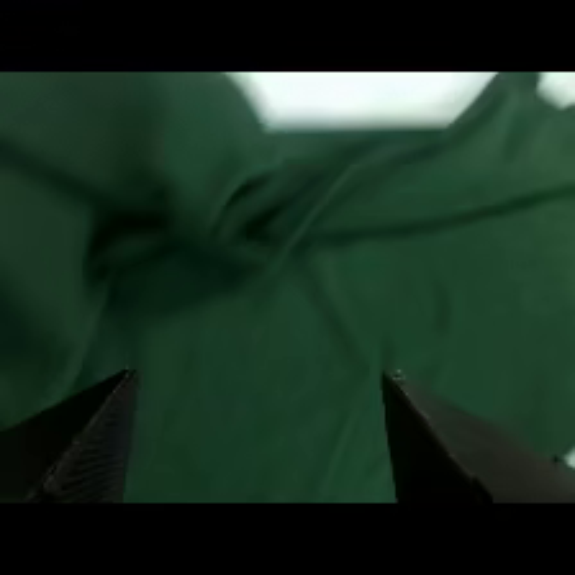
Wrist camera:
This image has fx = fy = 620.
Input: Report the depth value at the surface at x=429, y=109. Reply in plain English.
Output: The depth of the surface at x=429, y=109 is 0.420 meters.
